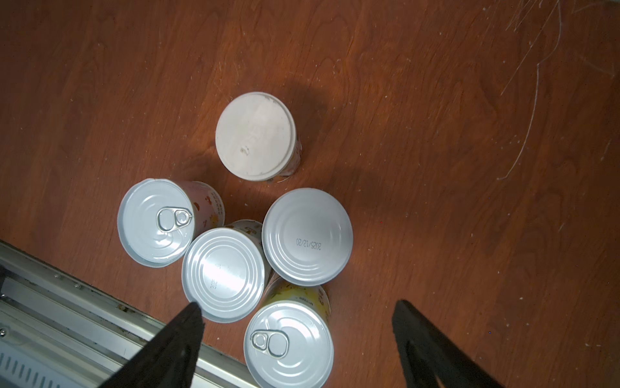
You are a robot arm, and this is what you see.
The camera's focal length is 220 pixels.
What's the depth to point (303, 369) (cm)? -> Looks like 17.9 cm.
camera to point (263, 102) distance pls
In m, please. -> 0.172 m or so.
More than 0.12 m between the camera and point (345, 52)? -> yes
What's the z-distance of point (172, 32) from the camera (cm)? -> 26.5 cm from the camera.
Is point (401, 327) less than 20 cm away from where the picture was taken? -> yes
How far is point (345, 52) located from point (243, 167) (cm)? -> About 17.1 cm, straight-line.
